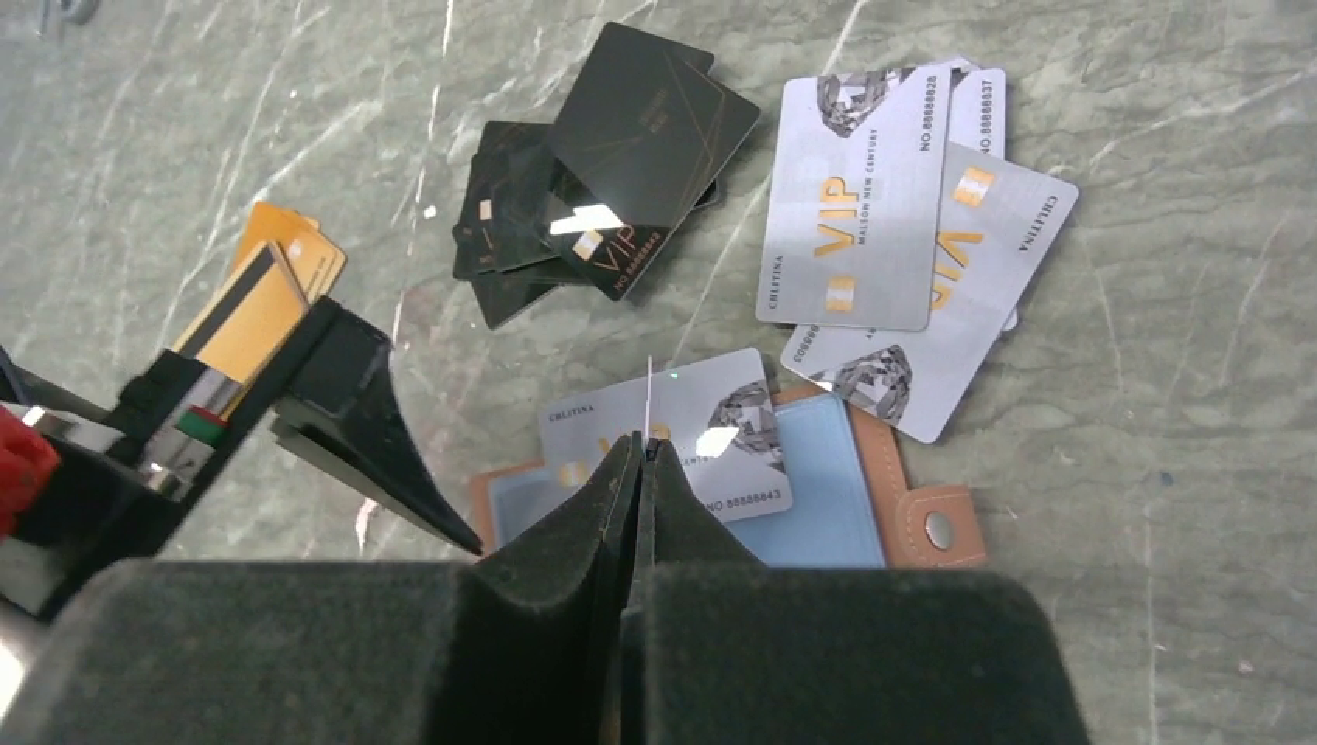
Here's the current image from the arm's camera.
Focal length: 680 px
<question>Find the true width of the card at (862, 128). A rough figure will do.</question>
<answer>5 cm</answer>
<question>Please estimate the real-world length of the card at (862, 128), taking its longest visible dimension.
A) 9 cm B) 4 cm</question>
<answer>A</answer>
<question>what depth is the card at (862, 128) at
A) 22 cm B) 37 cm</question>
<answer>A</answer>
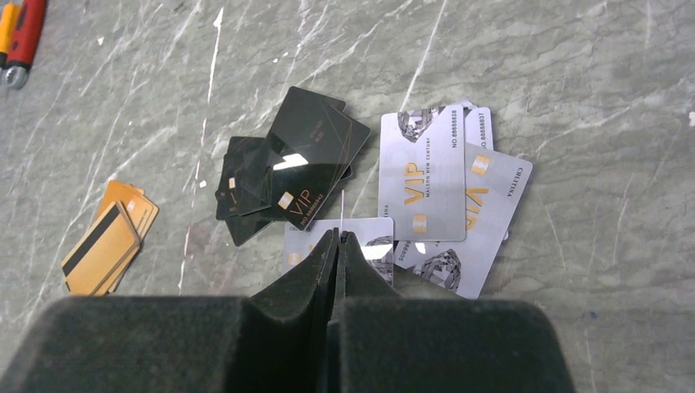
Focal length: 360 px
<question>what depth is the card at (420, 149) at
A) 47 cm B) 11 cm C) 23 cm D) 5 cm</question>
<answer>C</answer>
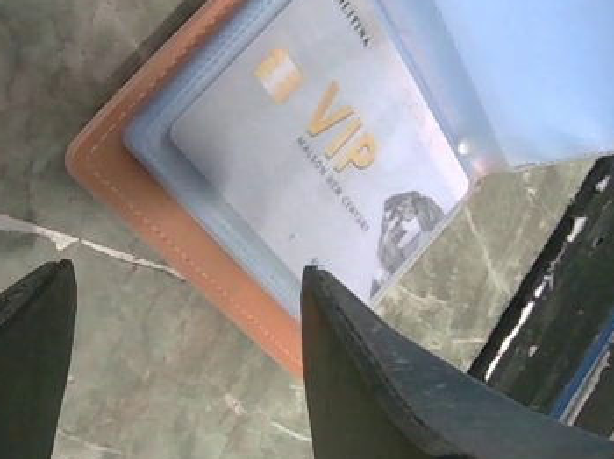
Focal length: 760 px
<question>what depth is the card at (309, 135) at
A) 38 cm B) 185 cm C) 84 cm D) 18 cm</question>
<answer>D</answer>
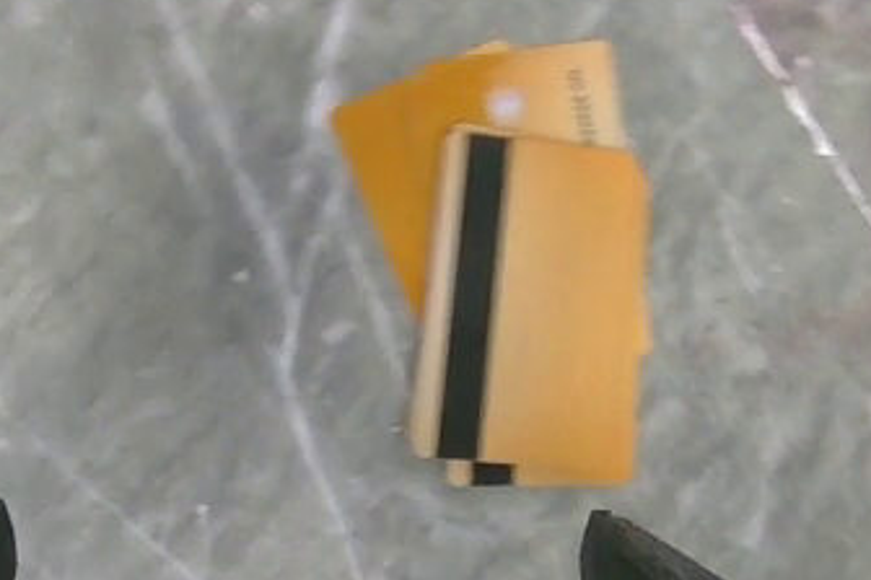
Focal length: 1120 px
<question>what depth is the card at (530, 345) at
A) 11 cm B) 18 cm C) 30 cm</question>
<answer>C</answer>
